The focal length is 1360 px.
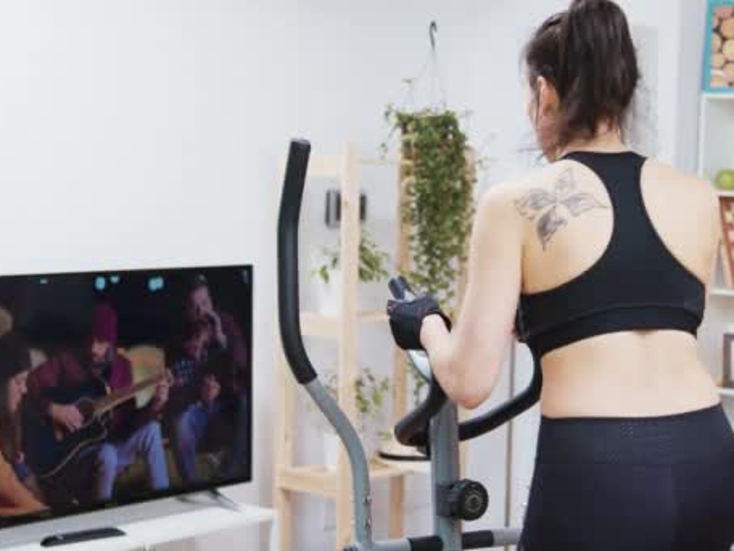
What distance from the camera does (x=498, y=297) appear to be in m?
1.87

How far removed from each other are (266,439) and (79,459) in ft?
3.15

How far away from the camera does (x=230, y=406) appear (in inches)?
142

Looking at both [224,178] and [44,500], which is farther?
[224,178]

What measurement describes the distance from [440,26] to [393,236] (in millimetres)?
747

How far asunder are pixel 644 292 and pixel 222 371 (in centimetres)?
187

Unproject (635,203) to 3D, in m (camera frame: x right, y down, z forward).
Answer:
(0.37, -0.10, 1.90)

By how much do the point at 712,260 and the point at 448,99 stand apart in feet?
9.02

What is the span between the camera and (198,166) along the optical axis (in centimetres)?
387

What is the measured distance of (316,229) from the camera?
4226 mm

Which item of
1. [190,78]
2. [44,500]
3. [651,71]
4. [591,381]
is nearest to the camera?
[591,381]

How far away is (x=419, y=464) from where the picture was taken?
13.7 ft

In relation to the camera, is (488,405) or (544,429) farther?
(488,405)

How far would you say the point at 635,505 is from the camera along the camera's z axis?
186 cm

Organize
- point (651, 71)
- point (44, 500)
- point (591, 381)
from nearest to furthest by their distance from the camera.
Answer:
1. point (591, 381)
2. point (44, 500)
3. point (651, 71)

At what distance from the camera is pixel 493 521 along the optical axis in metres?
4.83

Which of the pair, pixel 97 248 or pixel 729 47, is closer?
pixel 97 248

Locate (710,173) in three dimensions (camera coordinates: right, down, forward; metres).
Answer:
(1.17, -0.35, 4.64)

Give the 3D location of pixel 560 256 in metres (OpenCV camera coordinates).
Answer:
(0.27, -0.03, 1.88)

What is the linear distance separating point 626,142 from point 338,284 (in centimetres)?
202

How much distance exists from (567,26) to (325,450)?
237 cm

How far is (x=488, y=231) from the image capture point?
6.22 feet

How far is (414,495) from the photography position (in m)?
4.64
